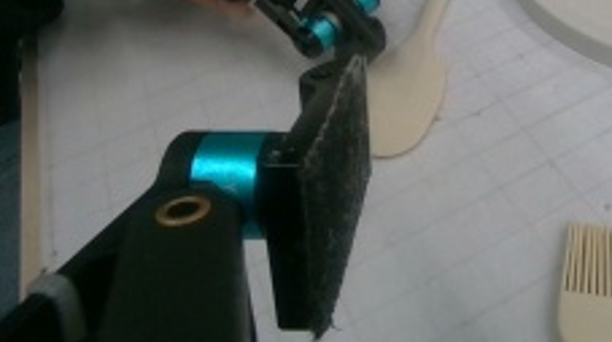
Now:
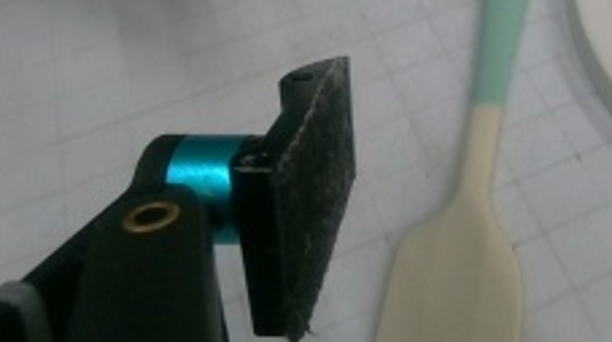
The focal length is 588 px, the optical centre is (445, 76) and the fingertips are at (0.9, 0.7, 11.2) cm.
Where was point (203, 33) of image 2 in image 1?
[244, 44]
